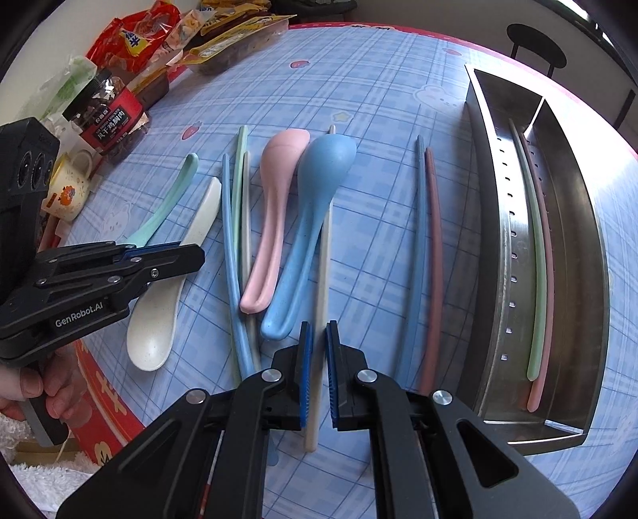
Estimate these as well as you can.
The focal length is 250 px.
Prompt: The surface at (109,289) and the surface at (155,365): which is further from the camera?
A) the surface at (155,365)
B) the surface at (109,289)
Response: A

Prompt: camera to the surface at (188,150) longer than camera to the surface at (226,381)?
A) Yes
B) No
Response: A

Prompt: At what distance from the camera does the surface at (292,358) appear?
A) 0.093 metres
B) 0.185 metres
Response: A

